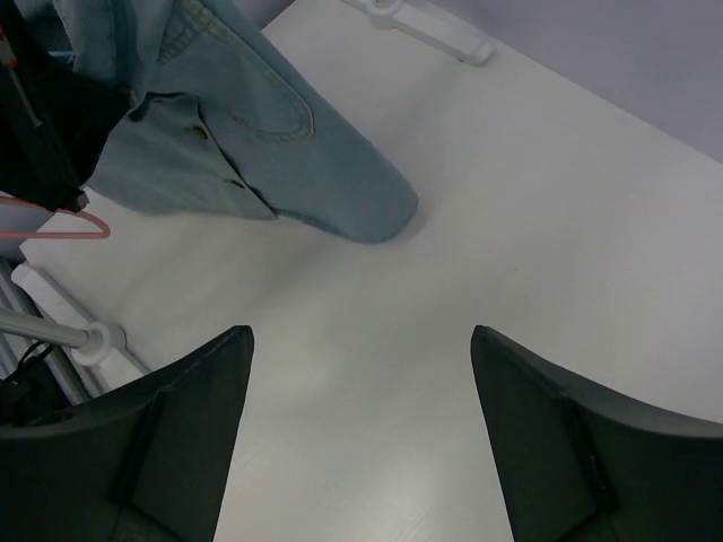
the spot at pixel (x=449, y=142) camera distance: 23 inches
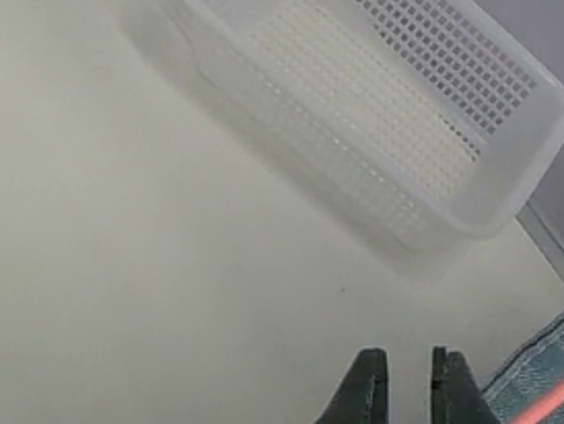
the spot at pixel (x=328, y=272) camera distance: 28 inches
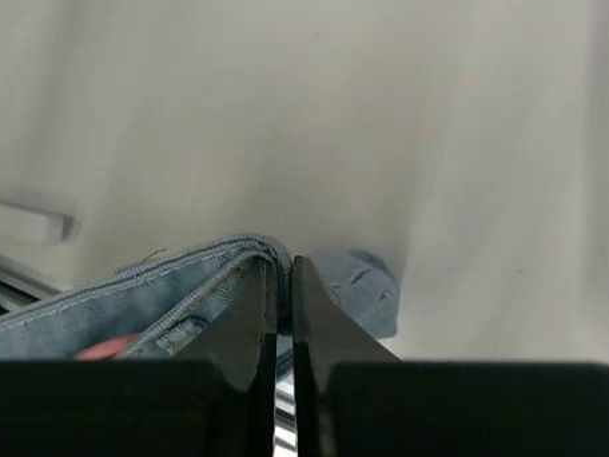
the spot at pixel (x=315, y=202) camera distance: 20 inches
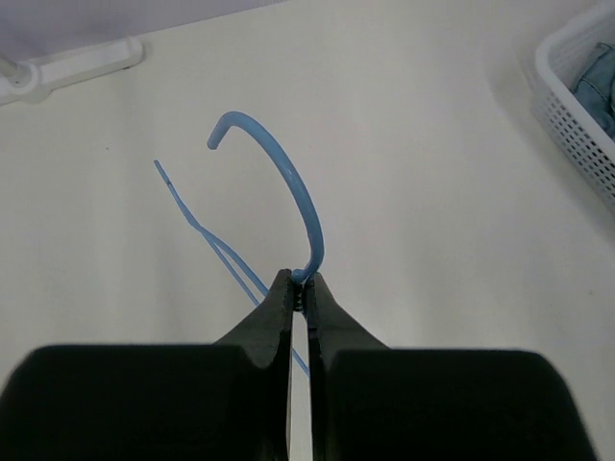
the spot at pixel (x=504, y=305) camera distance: 18 inches
